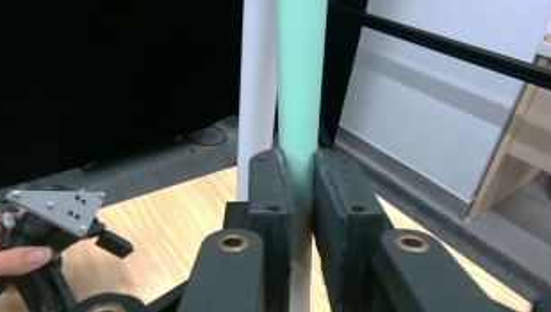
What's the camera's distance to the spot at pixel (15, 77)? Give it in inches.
50.5 in
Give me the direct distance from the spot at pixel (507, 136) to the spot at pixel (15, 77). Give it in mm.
1712 mm
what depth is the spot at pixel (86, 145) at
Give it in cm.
156.0 cm
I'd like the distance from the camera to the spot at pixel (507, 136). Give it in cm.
138.0 cm
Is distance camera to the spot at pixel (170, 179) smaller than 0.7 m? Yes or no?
no
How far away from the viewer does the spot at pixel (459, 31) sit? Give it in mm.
1380 mm
